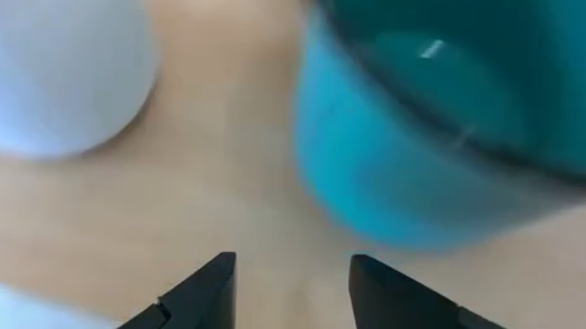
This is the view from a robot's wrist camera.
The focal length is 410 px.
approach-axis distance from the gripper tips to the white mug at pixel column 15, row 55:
0.5in
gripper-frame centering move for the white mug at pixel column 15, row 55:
left: 2.8in, then up: 2.1in
